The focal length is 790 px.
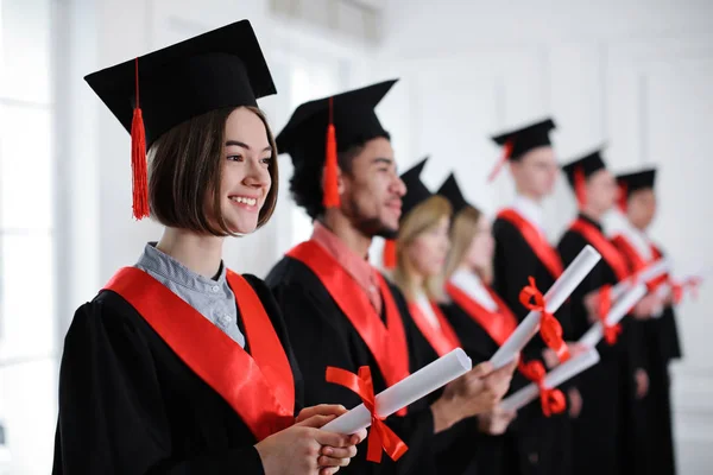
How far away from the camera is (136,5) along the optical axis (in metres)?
2.67

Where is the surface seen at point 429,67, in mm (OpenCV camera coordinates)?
(552, -1288, 5945)

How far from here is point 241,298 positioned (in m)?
1.64

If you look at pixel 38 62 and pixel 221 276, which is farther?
pixel 38 62

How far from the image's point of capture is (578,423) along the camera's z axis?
4125 millimetres

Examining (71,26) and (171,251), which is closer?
(171,251)

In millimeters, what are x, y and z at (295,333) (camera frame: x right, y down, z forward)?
(-155, 242, 1990)

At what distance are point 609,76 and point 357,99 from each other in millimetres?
3848

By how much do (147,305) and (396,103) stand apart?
4784 millimetres

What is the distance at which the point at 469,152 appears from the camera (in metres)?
5.90

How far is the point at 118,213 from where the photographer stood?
8.57 ft

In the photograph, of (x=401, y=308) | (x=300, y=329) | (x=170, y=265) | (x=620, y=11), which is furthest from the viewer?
(x=620, y=11)

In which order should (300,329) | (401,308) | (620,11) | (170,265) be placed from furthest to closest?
(620,11) → (401,308) → (300,329) → (170,265)

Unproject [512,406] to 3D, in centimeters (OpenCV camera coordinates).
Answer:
(53, 57, 266)

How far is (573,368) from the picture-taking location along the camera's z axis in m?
2.38

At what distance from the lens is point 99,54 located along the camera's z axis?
252 cm

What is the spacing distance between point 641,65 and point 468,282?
3.14 metres

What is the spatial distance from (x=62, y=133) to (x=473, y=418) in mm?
1680

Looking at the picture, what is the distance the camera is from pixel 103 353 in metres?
1.33

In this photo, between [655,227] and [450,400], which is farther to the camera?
[655,227]

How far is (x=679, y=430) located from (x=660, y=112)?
2.26 meters

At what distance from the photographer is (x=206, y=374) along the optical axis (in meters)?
1.45

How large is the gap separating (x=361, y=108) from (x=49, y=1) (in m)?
1.15
